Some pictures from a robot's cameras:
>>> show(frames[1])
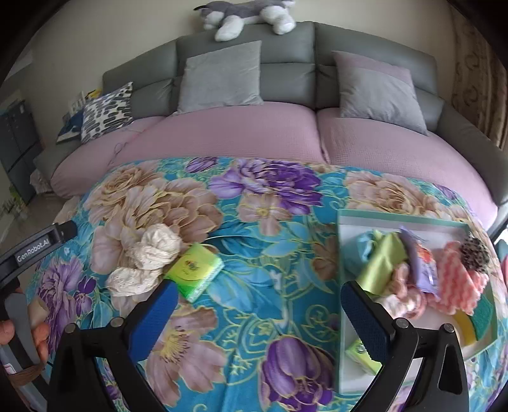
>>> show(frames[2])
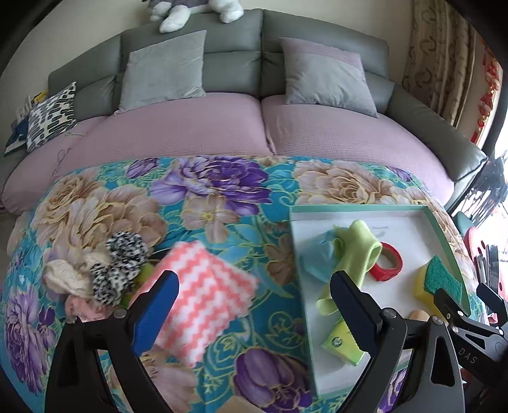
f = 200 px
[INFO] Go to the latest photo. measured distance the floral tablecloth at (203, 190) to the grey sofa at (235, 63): 30 in
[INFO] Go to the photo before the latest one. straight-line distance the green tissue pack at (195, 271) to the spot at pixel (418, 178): 21 in
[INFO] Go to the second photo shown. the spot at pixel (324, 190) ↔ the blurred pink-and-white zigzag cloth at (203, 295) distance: 10 in
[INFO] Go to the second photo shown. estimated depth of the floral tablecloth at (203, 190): 12 in
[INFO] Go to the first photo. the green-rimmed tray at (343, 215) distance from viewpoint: 10 in
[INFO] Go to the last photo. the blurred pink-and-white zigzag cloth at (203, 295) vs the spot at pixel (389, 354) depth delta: 5 in
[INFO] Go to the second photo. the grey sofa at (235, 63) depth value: 27 in
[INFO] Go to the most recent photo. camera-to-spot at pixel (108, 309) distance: 7 in
